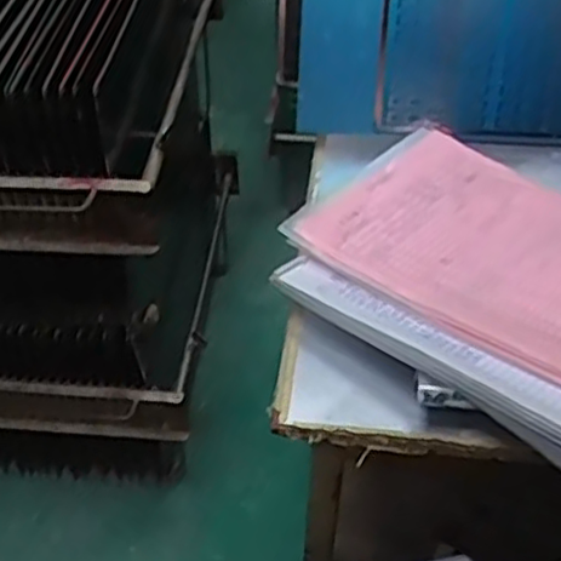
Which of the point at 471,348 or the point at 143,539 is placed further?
the point at 143,539

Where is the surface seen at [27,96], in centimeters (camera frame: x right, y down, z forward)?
(-22.3, -16.0, 71.2)

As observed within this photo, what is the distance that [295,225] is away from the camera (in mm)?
654

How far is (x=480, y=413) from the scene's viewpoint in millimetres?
551

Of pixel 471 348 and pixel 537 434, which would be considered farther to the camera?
pixel 471 348

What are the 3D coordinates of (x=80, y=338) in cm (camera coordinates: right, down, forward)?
(-23.4, 6.9, 92.5)

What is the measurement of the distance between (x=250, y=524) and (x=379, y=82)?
2.001 ft

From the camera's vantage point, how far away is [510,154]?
0.831 meters

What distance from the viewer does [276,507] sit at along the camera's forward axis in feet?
3.543

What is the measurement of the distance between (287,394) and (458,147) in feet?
1.049

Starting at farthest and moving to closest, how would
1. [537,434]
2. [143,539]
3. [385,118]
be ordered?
[143,539]
[385,118]
[537,434]

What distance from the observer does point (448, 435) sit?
561 mm

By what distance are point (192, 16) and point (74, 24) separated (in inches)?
13.60

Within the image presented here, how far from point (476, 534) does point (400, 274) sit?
0.433 m

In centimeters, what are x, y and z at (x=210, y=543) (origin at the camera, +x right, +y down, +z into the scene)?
(-9.7, 36.2, 107.0)

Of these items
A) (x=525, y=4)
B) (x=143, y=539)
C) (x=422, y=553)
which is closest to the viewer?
(x=525, y=4)

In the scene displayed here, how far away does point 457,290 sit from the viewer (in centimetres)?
61.9

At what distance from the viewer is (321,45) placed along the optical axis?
0.791m

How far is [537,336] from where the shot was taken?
0.582 meters

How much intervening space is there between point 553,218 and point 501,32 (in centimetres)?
16.7

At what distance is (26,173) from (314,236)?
0.964 ft

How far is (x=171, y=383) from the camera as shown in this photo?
979 mm
